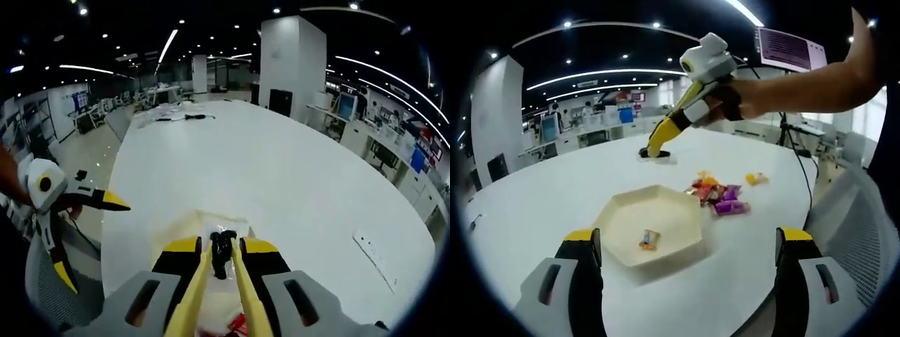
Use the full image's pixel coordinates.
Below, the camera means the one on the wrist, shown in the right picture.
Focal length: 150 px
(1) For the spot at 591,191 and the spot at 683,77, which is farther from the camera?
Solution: spot at 683,77
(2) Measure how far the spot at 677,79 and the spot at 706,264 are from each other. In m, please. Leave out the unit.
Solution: 6.74
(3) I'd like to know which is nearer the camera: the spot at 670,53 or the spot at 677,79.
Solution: spot at 670,53
